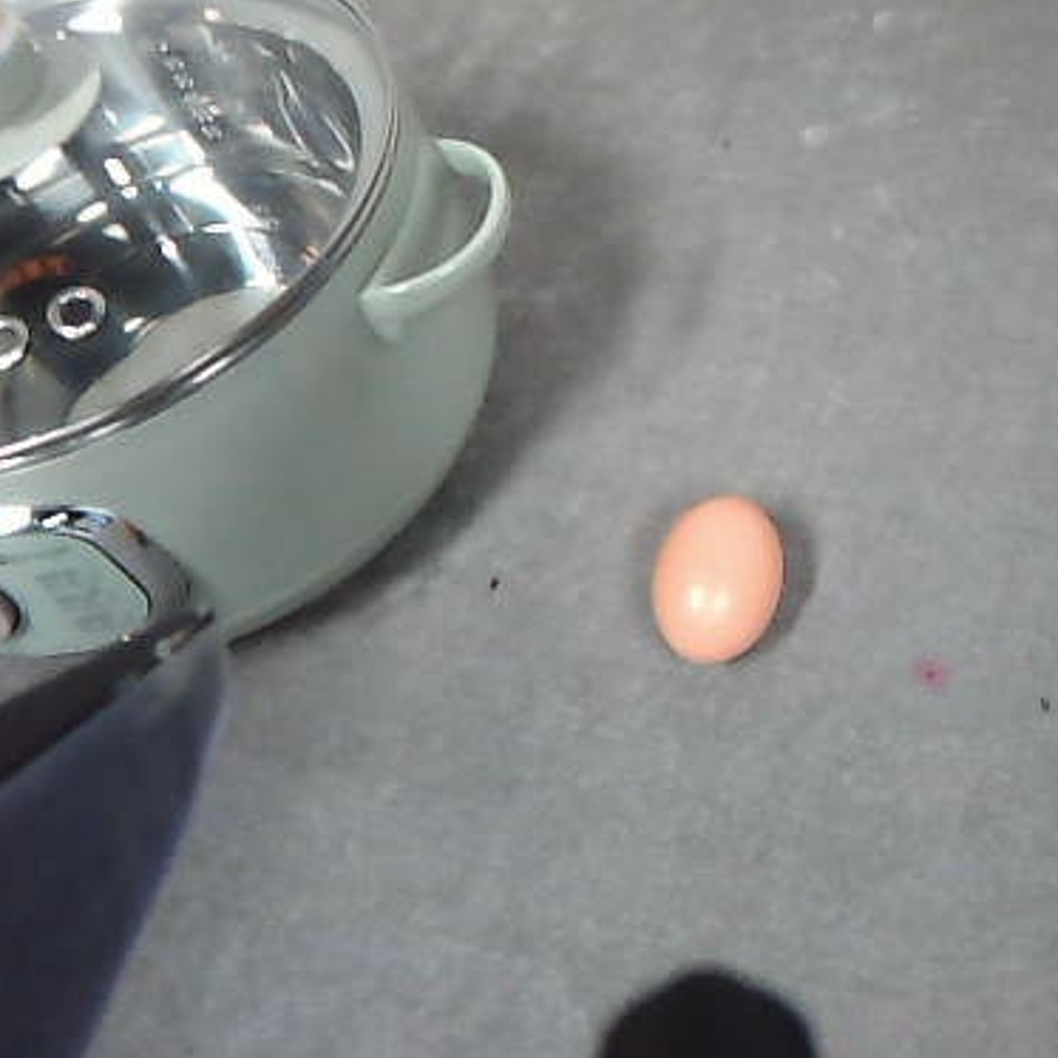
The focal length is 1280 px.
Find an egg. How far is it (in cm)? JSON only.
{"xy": [719, 577], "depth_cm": 41.0}
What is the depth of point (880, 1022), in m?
0.359
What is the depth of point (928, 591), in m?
0.433
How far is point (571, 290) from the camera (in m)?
0.538
